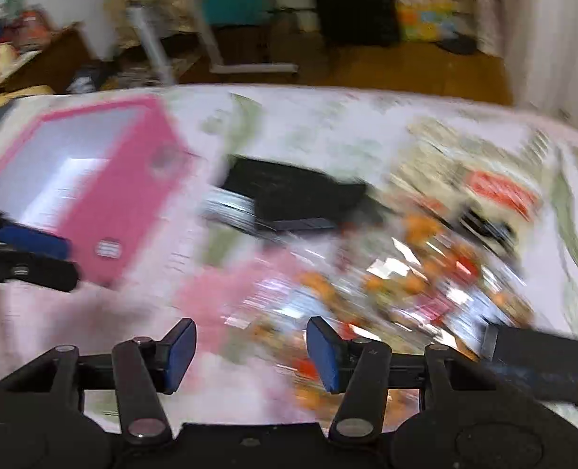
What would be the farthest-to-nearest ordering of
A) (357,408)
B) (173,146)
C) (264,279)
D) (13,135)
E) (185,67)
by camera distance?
(185,67)
(13,135)
(173,146)
(264,279)
(357,408)

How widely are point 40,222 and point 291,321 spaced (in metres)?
0.440

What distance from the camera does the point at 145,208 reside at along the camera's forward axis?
380mm

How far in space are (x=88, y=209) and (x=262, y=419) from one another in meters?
0.251

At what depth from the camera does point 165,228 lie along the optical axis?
39.5cm

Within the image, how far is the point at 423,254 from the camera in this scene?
278 millimetres

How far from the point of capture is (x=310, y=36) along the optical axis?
1.570 m

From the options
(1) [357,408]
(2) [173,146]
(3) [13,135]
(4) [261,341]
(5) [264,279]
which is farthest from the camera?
(3) [13,135]

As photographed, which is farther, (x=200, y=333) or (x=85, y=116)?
(x=85, y=116)

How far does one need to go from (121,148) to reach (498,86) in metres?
1.412

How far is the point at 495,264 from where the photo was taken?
25.8 centimetres

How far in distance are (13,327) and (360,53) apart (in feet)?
5.137

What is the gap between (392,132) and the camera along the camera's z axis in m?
0.414

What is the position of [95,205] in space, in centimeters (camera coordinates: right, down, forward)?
(-18.9, -3.0, 31.0)

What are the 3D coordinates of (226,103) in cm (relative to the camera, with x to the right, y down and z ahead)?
(-9.5, -21.0, 53.1)

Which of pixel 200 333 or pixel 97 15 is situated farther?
pixel 97 15

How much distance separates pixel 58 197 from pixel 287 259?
415mm

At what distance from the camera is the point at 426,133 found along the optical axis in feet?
1.132

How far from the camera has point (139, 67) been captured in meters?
1.642

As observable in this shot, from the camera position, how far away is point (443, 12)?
1.280 metres

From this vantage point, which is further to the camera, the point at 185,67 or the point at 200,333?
the point at 185,67

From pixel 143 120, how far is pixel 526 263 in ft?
1.370

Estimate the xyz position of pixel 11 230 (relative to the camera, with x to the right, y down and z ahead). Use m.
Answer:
(-0.186, -0.005, 0.185)
